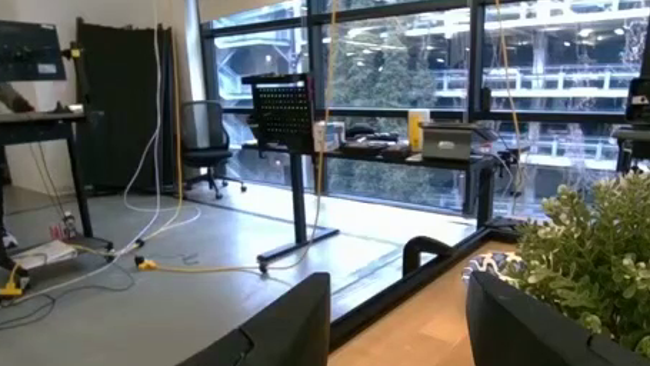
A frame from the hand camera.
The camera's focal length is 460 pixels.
(1) Along the viewing direction, how far away is the spot at [282, 238]? Roughly is fine.
Solution: 3.3 meters
(2) What depth would a depth sensor at the camera report for the spot at [70, 216]? Roughly is fine.
Solution: 3.4 meters
(3) what is distance between the spot at [423, 283] and the spot at [70, 216]
Roughly is fine.
Solution: 3.4 meters
(4) When you look at this photo, can you tell me which of the two, the spot at [193, 13] or the spot at [5, 92], is positioned farther away from the camera that took it?
Solution: the spot at [193, 13]
